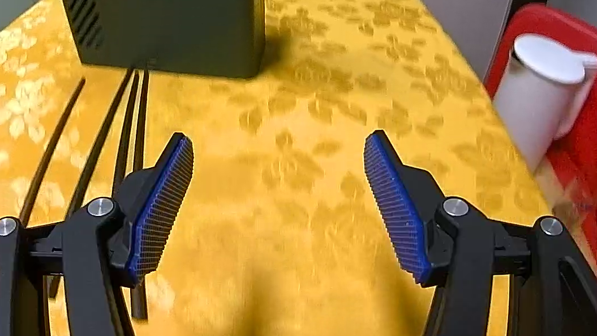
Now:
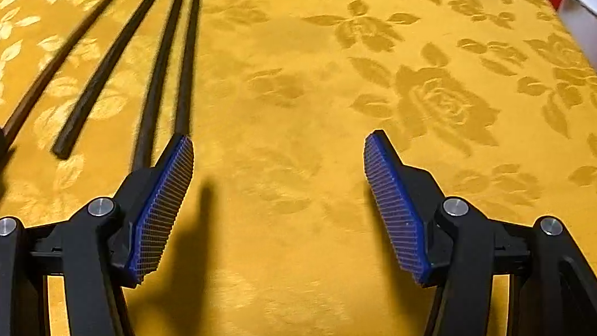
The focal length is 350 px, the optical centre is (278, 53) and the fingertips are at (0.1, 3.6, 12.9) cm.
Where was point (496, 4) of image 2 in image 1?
[425, 108]
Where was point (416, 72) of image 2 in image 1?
[334, 210]
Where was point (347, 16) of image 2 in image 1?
[274, 153]
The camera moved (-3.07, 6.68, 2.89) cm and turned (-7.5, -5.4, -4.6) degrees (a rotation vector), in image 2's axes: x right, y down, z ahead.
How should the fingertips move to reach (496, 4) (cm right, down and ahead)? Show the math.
Match in image 1: (425, 108)
Lens distortion: too large to triangulate
Depth by eye ≈ 26.0 cm
Right of the camera ≈ 19.0 cm
Down from the camera ≈ -4.3 cm
From the fingertips = (right, down, depth) - fingertips = (19.0, -4.3, 26.0) - (0.1, 3.6, 12.9) = (18.9, -7.9, 13.1) cm
Between the fingers? no
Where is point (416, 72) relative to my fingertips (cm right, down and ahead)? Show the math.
Match in image 1: (334, 210)
Lens distortion: too large to triangulate
Depth by eye ≈ 19.1 cm
Right of the camera ≈ 8.0 cm
Down from the camera ≈ 1.1 cm
From the fingertips = (right, down, depth) - fingertips = (8.0, 1.1, 19.1) - (0.1, 3.6, 12.9) = (7.9, -2.5, 6.2) cm
Between the fingers? no
